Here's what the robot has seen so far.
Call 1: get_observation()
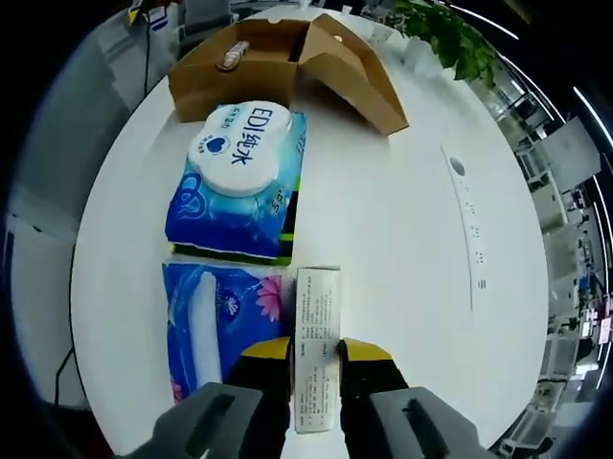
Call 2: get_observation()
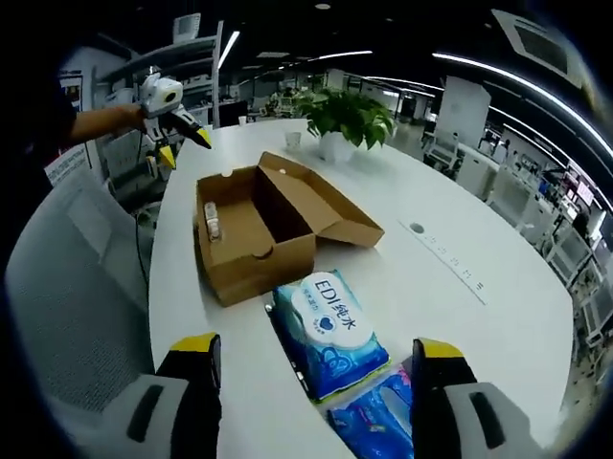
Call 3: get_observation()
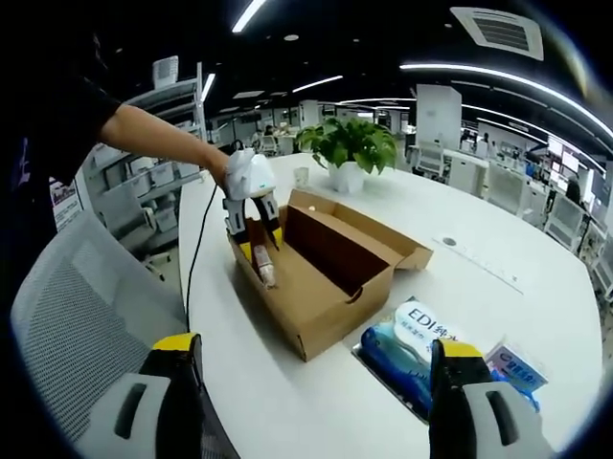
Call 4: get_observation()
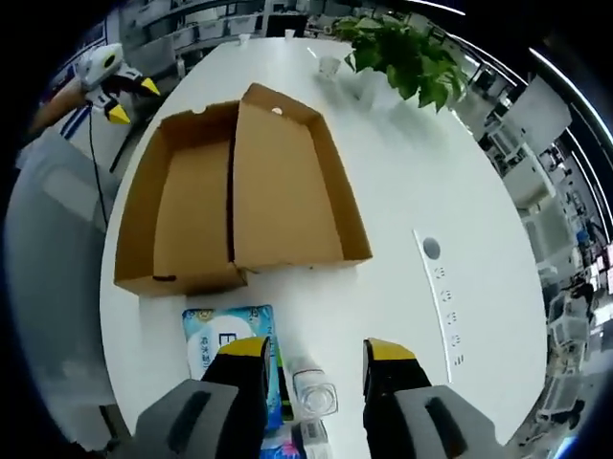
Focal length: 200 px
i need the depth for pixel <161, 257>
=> 0.23 m
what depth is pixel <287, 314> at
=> 0.24 m
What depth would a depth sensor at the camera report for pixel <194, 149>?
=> 0.31 m
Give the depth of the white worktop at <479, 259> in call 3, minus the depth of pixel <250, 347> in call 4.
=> 0.29 m
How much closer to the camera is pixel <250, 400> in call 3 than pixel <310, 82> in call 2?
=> 4.76 m
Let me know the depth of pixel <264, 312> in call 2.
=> 0.28 m
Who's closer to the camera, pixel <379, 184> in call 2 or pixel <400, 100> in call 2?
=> Pixel <379, 184> in call 2
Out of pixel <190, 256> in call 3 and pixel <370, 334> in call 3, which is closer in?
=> Pixel <370, 334> in call 3
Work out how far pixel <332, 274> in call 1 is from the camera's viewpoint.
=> 0.13 m
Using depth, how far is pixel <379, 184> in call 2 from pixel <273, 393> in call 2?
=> 0.63 m
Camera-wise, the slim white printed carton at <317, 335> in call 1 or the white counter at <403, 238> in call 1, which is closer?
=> The slim white printed carton
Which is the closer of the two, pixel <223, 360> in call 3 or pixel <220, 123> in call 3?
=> Pixel <223, 360> in call 3
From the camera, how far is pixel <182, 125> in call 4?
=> 0.26 m
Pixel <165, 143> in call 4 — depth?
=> 0.25 m
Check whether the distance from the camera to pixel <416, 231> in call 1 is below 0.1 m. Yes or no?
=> No
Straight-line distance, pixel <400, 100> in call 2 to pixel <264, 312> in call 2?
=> 6.88 m
